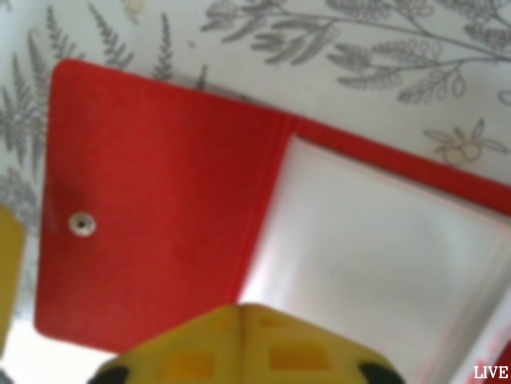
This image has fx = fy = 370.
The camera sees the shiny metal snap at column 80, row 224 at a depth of 14.3 cm.
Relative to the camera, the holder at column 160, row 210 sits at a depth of 13.7 cm.
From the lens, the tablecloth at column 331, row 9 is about 11.1 cm away.
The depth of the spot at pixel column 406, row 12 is 10.2 cm.
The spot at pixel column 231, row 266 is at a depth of 13.7 cm.
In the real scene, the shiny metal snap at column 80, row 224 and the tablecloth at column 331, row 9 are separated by 11.8 cm, point to point.
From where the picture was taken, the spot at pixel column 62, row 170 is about 13.7 cm away.
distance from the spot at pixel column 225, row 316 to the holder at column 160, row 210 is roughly 6.4 cm
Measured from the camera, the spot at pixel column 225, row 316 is 8.4 cm away.
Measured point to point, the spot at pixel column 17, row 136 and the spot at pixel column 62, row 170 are 8.7 cm apart.
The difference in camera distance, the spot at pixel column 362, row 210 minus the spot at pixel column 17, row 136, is -8.4 cm.
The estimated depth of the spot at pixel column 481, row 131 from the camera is 9.9 cm.
